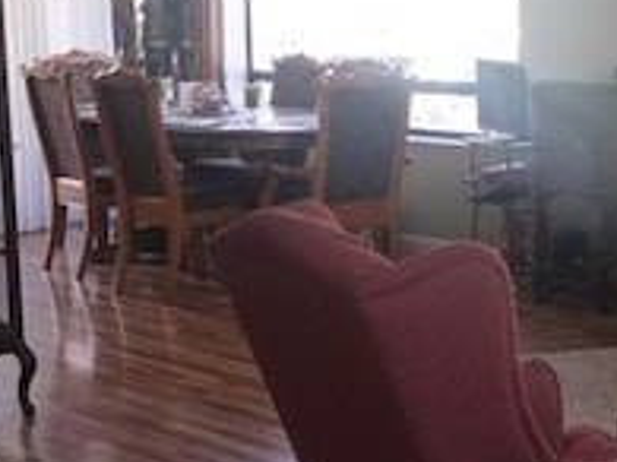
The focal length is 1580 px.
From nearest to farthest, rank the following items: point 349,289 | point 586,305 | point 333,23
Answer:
1. point 349,289
2. point 586,305
3. point 333,23

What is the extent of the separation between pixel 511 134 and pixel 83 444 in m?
2.89

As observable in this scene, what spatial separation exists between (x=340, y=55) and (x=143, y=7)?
4.24 ft

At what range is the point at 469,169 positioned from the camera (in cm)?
760

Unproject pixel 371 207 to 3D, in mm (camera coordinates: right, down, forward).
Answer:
(287, -107, 7120)

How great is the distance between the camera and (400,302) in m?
2.27

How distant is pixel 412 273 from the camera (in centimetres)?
228

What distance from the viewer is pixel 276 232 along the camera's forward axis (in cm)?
236

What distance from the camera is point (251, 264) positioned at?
2.43 meters

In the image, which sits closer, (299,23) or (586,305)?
(586,305)

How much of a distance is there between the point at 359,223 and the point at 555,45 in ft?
3.95

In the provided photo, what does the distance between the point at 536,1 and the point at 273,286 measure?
5.05 m

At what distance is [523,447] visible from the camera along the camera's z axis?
244 centimetres

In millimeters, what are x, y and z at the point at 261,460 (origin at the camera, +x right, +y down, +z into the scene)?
(-132, 658, 4593)

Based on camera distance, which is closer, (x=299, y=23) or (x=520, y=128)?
(x=520, y=128)

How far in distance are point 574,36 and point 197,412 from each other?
281 cm

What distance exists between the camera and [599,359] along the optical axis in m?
5.70

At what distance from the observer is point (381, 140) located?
23.1 ft

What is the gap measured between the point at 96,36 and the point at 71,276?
2.12m

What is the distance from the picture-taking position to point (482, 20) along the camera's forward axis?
7944 millimetres

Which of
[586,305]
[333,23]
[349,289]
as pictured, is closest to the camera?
[349,289]

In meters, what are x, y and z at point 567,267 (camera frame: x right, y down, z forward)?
(1.11, 0.16, 6.73)

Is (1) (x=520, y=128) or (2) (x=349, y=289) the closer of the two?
(2) (x=349, y=289)
